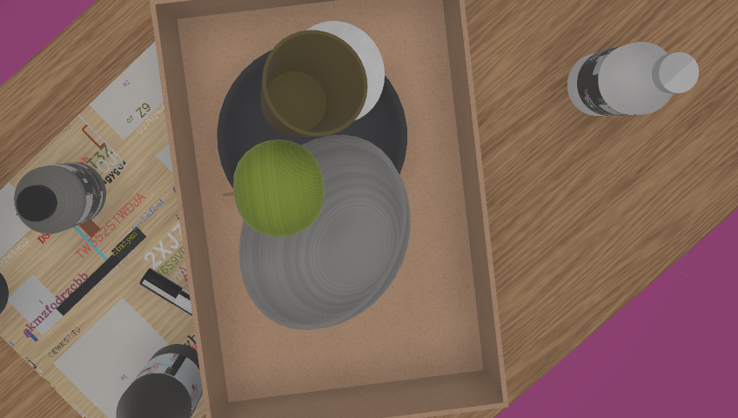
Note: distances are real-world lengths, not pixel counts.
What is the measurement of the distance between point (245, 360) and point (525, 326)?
0.28 m

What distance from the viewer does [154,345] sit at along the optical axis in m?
0.98

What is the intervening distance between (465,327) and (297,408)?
183 millimetres

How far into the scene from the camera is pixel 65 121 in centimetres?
96.4

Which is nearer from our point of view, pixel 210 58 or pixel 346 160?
pixel 346 160

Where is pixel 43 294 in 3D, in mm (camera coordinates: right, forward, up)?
(-313, 975, -82)

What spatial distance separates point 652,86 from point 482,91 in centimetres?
22.8

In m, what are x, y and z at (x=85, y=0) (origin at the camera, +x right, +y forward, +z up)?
(-0.500, 1.790, 0.368)

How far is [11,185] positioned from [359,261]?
347mm

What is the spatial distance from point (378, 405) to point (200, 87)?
34.1 centimetres

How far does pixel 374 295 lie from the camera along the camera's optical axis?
0.81m

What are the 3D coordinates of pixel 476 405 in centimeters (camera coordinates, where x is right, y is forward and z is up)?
(9.3, 88.0, -17.0)

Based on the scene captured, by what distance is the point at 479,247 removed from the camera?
91.5cm

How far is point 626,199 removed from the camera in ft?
3.24

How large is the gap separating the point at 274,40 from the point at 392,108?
0.433ft

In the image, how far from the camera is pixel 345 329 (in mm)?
987

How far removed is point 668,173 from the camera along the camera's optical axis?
988 mm

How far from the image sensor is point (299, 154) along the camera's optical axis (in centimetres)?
85.0

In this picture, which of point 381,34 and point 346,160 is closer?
point 346,160

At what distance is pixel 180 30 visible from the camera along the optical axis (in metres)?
0.96
